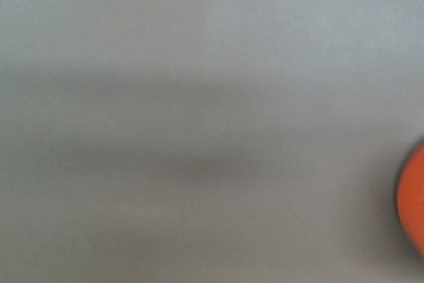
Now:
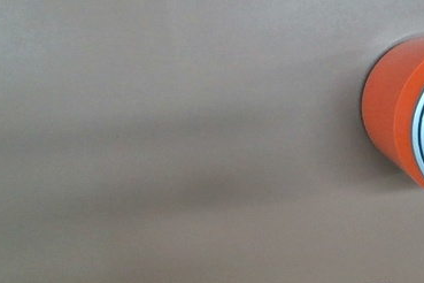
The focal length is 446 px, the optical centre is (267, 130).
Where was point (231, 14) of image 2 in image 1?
[274, 58]
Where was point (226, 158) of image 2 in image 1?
[238, 212]
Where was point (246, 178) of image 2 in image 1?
[255, 238]
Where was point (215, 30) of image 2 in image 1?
[252, 72]
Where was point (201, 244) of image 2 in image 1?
out of view
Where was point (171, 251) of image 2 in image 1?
out of view
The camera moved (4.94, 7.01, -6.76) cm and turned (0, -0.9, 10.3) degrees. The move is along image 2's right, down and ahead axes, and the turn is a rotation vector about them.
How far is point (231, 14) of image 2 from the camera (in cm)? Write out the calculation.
Same point in image 1: (274, 58)
Lens distortion: small
With the camera's turn undone = (274, 58) rotated by (0, 0.9, -10.3) degrees = (268, 57)
Parallax in y = 57 - 14 = 43 px
Pixels from centre = 57 - 130 = -73 px
Depth = (focal length × move down - pixels from centre × move ahead) / parallax = (446 × 7.01 - (-73) × (-6.76)) / 43 = (3126.46 - 493.48) / 43 = 2632.98 / 43 = 61.2 cm
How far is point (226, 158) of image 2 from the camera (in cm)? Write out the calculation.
Same point in image 1: (238, 212)
Lens distortion: small
With the camera's turn undone = (238, 212) rotated by (0, 0.9, -10.3) degrees = (260, 215)
Parallax in y = 215 - 158 = 57 px
Pixels from centre = 215 - 130 = 85 px
Depth = (focal length × move down - pixels from centre × move ahead) / parallax = (446 × 7.01 - 85 × (-6.76)) / 57 = (3126.46 - (-574.6)) / 57 = 3701.06 / 57 = 64.9 cm
